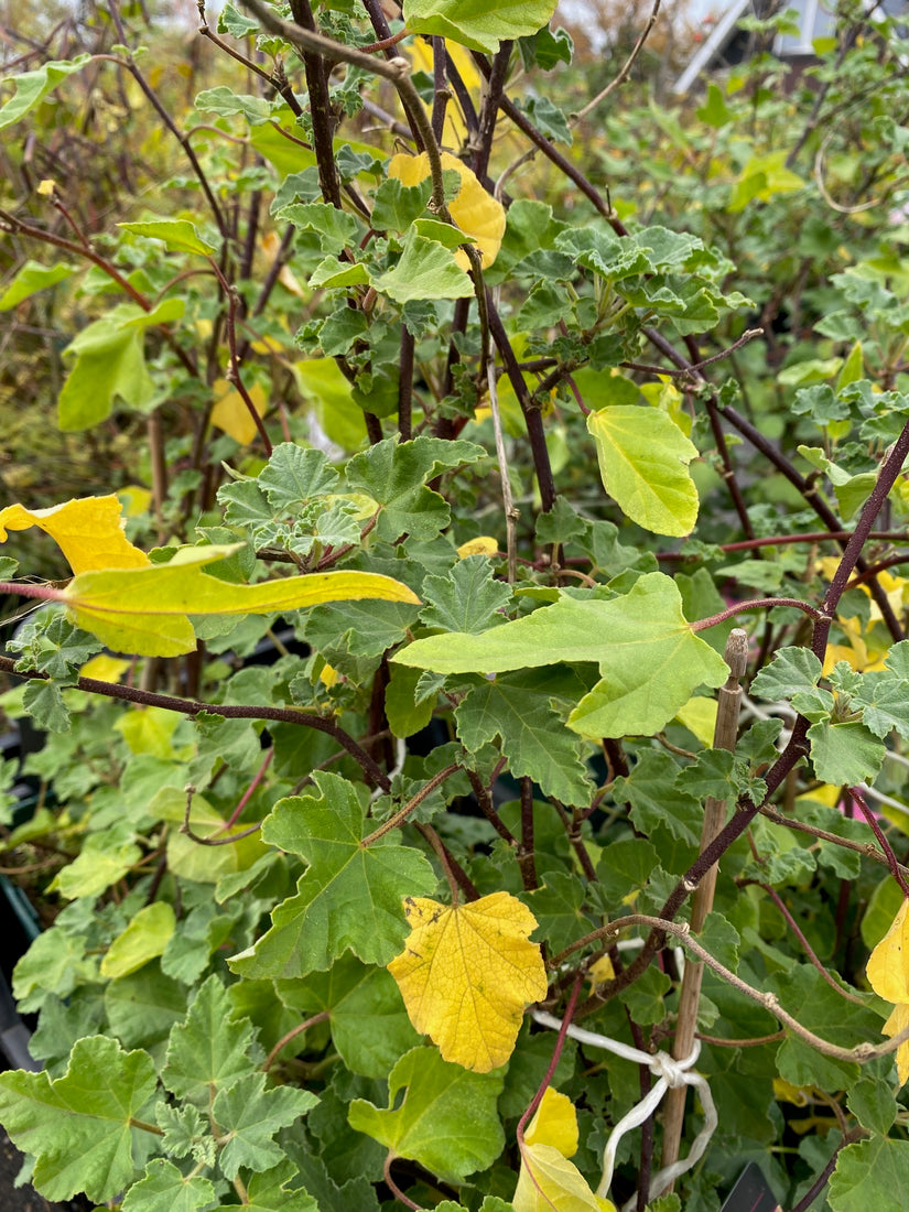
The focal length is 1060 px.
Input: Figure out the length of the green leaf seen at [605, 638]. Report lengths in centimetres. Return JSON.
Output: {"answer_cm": 9.9}
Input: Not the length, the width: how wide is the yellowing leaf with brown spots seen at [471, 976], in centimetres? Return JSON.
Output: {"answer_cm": 5.3}
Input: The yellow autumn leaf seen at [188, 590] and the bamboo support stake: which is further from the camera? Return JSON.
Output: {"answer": "bamboo support stake"}
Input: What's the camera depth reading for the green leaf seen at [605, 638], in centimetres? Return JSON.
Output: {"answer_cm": 32.9}
